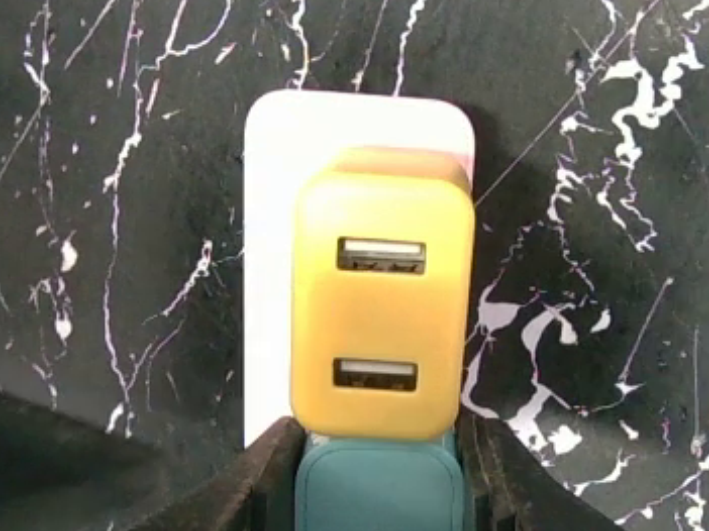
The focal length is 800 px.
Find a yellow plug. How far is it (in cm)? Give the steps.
Location: (384, 217)
Opposite edges: (294, 287), (467, 299)
Size in pixels = sqrt((467 - 294)^2 + (299 - 287)^2) = 173 px
Real size ≈ 2.6 cm
Distance from the camera = focal length * real size / size in pixels = 800 * 2.6 / 173 = 12.0 cm
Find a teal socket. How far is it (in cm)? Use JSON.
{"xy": [376, 503], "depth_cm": 12.9}
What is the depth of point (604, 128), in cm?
16.5
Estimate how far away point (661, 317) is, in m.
0.173
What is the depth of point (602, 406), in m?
0.184
